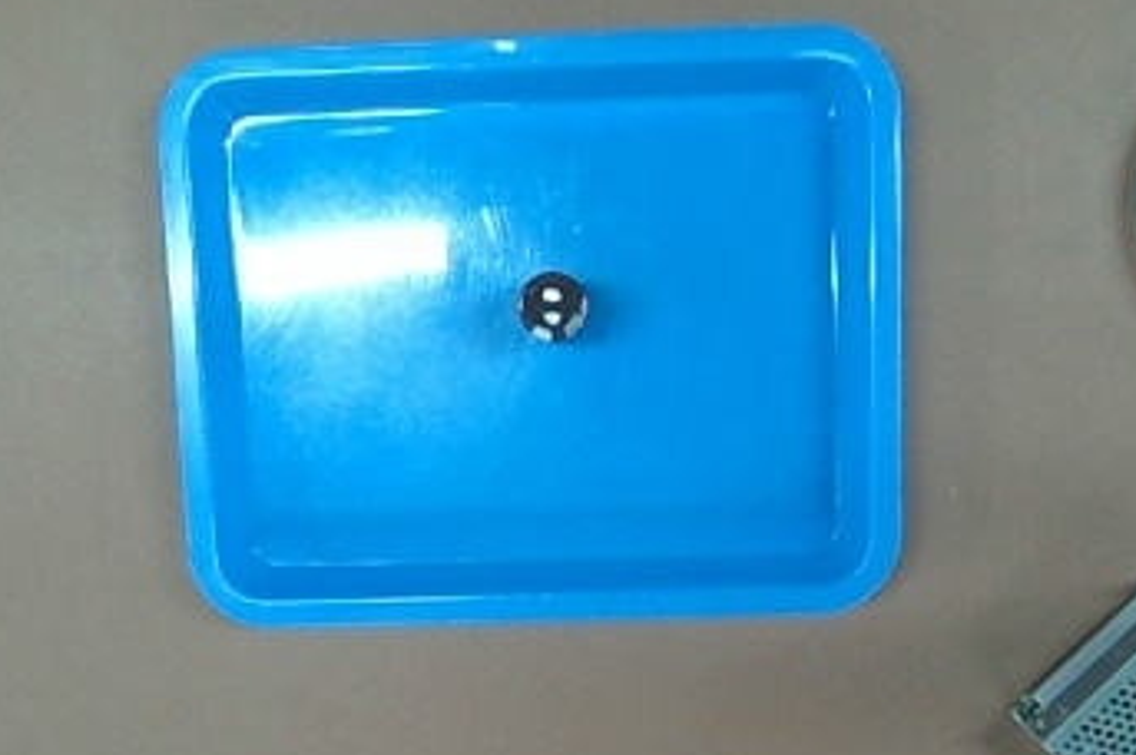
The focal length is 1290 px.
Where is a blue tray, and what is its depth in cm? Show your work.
Location: (399, 461)
Edge pixels: (177, 340), (898, 315)
Apparent size = sqrt((898 - 177)^2 + (340 - 315)^2) = 721 px
True size: about 33.3 cm
Depth = focal length * true size / apparent size = 1290 * 33.3 / 721 = 59.6 cm
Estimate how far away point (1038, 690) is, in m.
0.624
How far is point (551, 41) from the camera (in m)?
0.571
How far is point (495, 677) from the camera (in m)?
0.641
